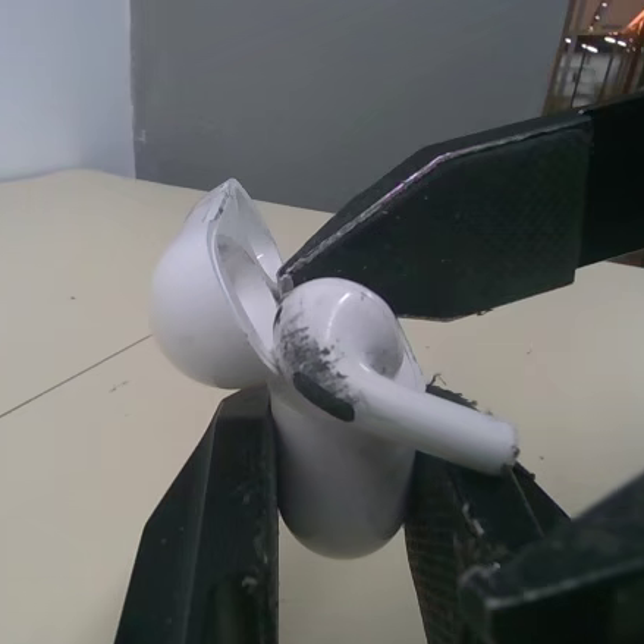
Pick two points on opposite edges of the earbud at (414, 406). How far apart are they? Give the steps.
Actual size ≈ 3.1 cm
Opposite edges: (283, 300), (495, 473)
Size in the image = √((495 - 283)² + (473 - 300)²) = 274 px
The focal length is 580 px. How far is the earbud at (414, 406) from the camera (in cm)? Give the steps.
Distance from the camera = focal length · actual size / size in the image = 580 · 3.1 / 274 = 6.6 cm
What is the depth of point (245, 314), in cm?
7.0
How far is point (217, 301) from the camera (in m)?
0.066
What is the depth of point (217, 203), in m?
0.078
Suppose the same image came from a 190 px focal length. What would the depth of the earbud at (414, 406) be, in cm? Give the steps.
Distance from the camera = focal length · actual size / size in the image = 190 · 3.1 / 274 = 2.1 cm
